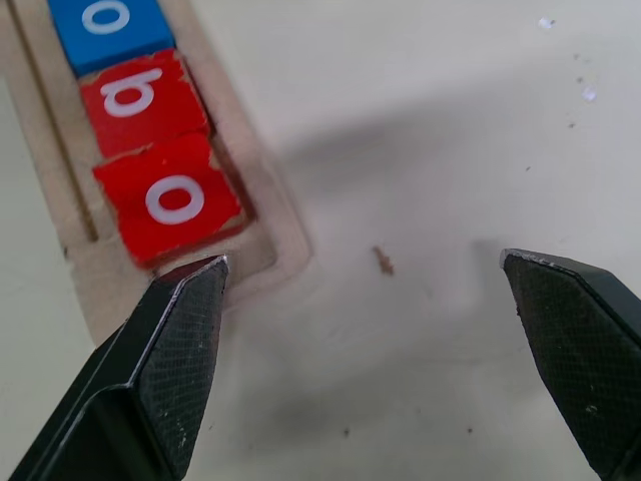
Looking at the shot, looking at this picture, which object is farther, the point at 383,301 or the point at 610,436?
the point at 383,301

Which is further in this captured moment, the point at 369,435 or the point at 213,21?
the point at 213,21

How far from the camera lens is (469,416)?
0.350ft

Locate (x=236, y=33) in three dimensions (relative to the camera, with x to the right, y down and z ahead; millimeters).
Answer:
(-29, -75, 143)

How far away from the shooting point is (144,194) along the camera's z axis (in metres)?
0.106

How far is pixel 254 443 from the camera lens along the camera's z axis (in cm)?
10.1

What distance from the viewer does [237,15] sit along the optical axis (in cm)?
14.6

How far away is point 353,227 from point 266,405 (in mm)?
57

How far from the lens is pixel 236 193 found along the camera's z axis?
0.121 m

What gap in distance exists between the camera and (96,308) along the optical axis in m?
0.106

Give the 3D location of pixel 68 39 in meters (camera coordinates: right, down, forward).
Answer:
(-0.078, -0.063, 0.122)

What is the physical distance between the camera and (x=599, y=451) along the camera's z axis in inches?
2.68

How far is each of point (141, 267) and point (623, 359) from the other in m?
0.106

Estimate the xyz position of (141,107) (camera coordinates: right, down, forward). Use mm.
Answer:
(-52, -40, 118)

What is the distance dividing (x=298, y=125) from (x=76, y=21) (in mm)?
78

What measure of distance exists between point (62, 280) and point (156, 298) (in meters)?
0.055

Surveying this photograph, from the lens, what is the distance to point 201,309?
0.082 metres

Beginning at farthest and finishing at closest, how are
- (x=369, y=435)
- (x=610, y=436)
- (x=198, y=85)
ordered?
(x=198, y=85)
(x=369, y=435)
(x=610, y=436)

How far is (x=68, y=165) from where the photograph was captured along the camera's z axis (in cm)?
11.7

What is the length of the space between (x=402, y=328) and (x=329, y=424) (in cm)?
3.4

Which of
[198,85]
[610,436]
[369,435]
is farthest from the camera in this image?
[198,85]

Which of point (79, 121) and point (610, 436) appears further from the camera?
point (79, 121)

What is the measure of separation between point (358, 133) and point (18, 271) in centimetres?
11.0
